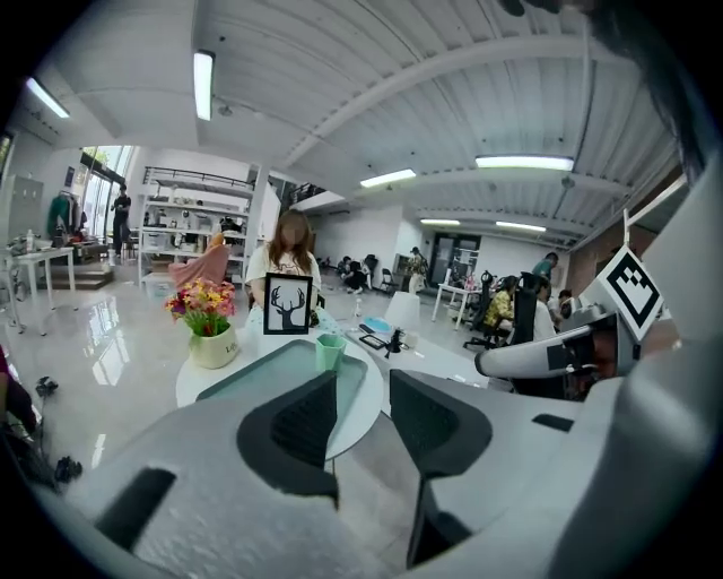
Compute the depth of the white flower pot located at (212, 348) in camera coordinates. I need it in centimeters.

29.2 centimeters.

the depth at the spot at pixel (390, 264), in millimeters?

4973 millimeters.

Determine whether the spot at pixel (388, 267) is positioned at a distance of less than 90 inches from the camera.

No.

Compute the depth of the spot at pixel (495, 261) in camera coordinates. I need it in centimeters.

458.3 centimeters.

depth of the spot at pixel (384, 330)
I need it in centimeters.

126.7 centimeters.

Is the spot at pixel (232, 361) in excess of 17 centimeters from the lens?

Yes.

